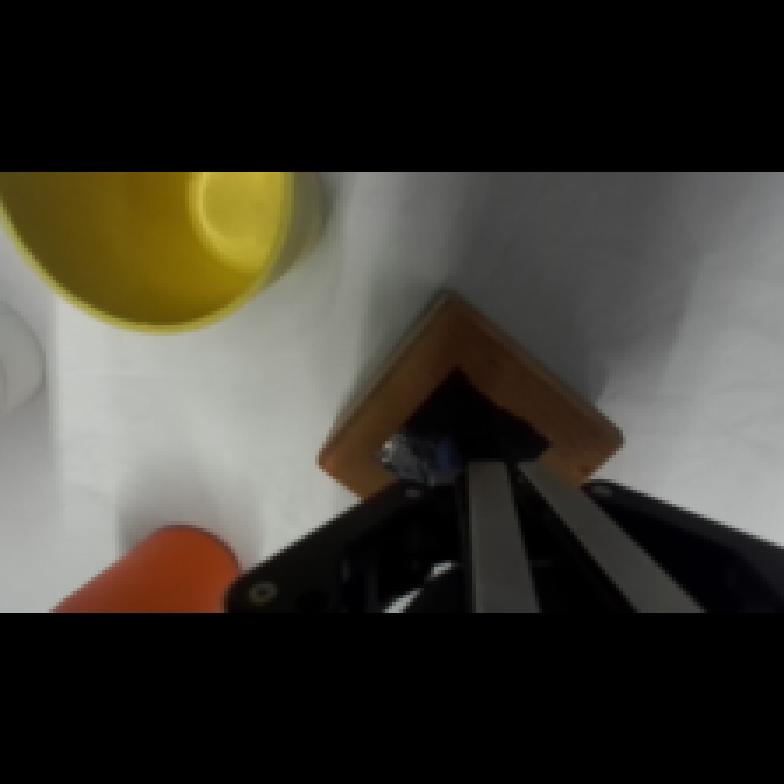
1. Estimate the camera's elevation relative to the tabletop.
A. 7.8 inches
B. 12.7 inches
A. 7.8 inches
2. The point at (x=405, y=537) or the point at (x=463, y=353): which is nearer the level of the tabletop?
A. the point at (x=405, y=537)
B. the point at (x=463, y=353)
B. the point at (x=463, y=353)
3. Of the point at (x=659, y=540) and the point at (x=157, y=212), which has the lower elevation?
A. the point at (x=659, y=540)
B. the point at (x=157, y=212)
B. the point at (x=157, y=212)
